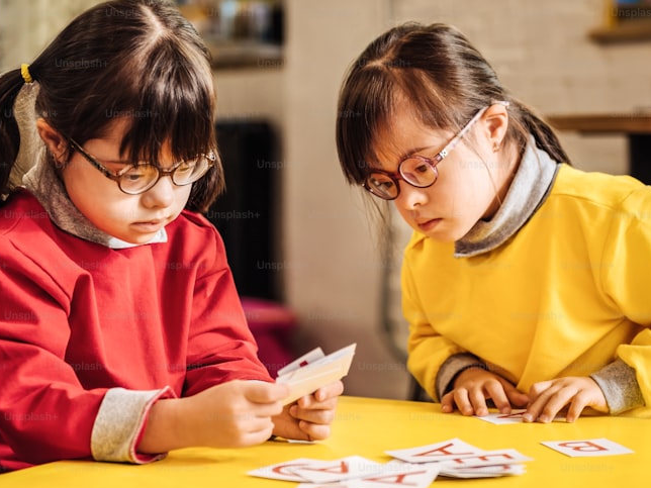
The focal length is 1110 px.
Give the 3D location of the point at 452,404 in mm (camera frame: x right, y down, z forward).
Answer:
(159, 201, 1384)

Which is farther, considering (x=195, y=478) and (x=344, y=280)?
(x=344, y=280)

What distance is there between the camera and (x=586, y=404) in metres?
1.32

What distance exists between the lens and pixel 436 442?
1171 mm

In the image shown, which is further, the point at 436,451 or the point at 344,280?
the point at 344,280

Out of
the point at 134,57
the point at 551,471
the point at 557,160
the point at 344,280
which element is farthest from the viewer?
the point at 344,280

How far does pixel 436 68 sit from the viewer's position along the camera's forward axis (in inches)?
59.0

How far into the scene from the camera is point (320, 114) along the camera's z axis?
4029mm

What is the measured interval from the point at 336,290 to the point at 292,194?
42cm

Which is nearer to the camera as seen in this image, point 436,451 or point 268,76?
point 436,451

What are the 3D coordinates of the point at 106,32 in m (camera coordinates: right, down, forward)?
(-0.25, -0.24, 1.27)

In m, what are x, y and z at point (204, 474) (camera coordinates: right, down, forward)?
(-0.11, 0.22, 1.07)

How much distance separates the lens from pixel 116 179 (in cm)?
123

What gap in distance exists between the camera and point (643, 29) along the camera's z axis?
2.98 meters

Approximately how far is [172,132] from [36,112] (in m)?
0.19

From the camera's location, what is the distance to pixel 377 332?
3.88 metres

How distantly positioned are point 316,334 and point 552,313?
263 centimetres

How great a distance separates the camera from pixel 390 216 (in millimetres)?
3702

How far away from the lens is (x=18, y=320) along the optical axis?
116 cm

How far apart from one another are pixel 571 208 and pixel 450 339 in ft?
0.89

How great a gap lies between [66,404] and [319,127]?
2.98 metres

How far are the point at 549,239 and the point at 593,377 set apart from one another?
23 centimetres

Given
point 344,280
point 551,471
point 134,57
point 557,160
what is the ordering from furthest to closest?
point 344,280
point 557,160
point 134,57
point 551,471
